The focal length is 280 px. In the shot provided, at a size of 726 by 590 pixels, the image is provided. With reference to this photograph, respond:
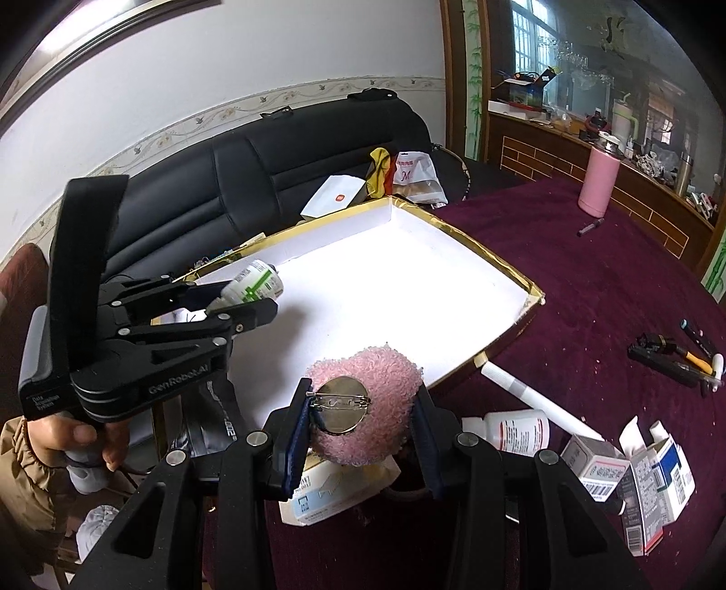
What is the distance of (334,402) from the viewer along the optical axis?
102mm

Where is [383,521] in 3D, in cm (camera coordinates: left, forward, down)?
(-1.6, 14.4, 13.4)

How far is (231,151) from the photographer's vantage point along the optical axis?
2.722ft

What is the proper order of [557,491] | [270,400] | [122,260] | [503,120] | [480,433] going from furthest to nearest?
1. [503,120]
2. [122,260]
3. [270,400]
4. [480,433]
5. [557,491]

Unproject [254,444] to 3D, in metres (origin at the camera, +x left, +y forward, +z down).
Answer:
(0.032, 0.075, 0.040)

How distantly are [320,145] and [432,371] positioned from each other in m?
1.084

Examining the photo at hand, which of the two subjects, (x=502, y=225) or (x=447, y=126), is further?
(x=447, y=126)

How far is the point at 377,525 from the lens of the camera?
14.2 centimetres

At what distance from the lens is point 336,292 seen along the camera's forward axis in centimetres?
27.9

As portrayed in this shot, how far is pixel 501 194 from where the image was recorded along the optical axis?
43.1 cm

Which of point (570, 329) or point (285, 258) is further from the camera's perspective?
point (285, 258)

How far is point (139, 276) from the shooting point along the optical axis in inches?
30.96

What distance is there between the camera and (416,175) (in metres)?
1.032

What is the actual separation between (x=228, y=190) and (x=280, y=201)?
0.204 m

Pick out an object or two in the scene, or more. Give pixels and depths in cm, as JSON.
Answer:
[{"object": "pink brooch", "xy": [363, 400], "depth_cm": 9.9}]

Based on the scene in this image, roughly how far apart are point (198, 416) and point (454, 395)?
18.5cm

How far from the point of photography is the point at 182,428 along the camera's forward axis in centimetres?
14.1

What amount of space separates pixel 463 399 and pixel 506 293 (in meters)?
0.108
